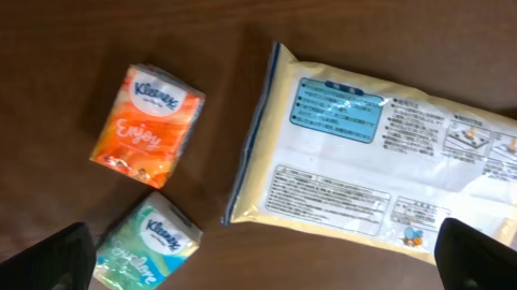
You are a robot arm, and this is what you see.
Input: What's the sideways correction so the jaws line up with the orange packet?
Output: Left: 7.3 cm.
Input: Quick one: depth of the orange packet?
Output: 23.4 cm.
